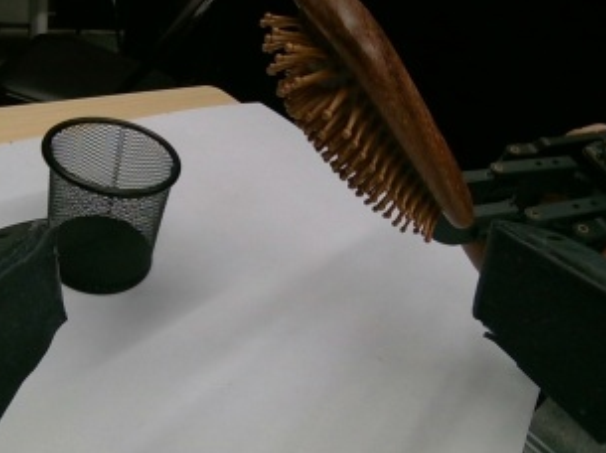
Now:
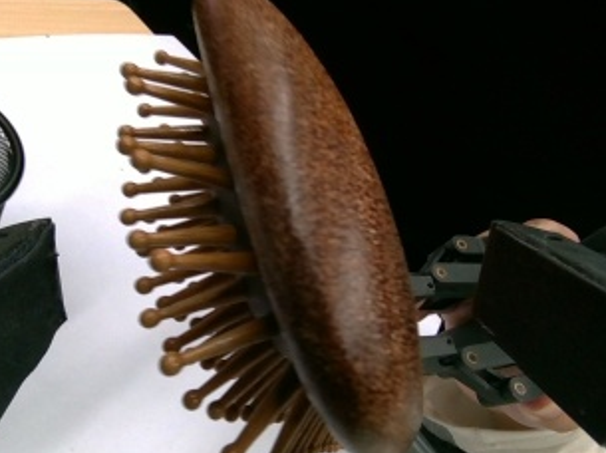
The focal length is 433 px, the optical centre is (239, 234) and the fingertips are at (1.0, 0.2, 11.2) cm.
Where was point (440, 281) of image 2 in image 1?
[498, 172]
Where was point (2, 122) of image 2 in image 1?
[164, 142]
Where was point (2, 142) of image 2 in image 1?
[163, 156]
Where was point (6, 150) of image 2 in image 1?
[166, 160]
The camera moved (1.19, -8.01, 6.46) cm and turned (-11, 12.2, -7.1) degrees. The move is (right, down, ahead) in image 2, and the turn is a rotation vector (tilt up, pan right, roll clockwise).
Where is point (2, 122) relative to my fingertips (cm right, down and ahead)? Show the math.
In image 1: (164, 142)
Lens distortion: small
With the camera's turn undone = (164, 142) rotated by (11, -12.2, 7.1) degrees = (75, 25)
Parallax in y = 25 - 122 = -97 px
Pixels from centre = 25 - 234 = -209 px
Depth = (focal length * move down - pixels from centre * move ahead) / parallax = (433 * (-8.01) - (-209) * 6.46) / (-97) = (-3468.33 - (-1350.14)) / (-97) = -2118.19 / (-97) = 21.8 cm
Right of the camera = (x - centre x) * depth / focal length = (2 - 239) * 21.8 / 433 = -11.9 cm
Down from the camera = (y - centre y) * depth / focal length = (122 - 234) * 21.8 / 433 = -5.6 cm
Offset = (right, down, depth) - fingertips = (-11.9, -5.6, 21.8) - (1.0, 0.2, 11.2) = (-12.9, -5.8, 10.6) cm
Would the fingertips close on that exact spot? no
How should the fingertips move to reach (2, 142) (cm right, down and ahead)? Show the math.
In image 1: (163, 156)
Lens distortion: small
With the camera's turn undone = (163, 156) rotated by (11, -12.2, 7.1) degrees = (72, 41)
Parallax in y = 41 - 142 = -101 px
Pixels from centre = 41 - 234 = -193 px
Depth = (focal length * move down - pixels from centre * move ahead) / parallax = (433 * (-8.01) - (-193) * 6.46) / (-101) = (-3468.33 - (-1246.78)) / (-101) = -2221.55 / (-101) = 22.0 cm
Right of the camera = (x - centre x) * depth / focal length = (2 - 239) * 22.0 / 433 = -12.0 cm
Down from the camera = (y - centre y) * depth / focal length = (142 - 234) * 22.0 / 433 = -4.7 cm
Offset = (right, down, depth) - fingertips = (-12.0, -4.7, 22.0) - (1.0, 0.2, 11.2) = (-13.0, -4.9, 10.8) cm
Would the fingertips close on that exact spot? no
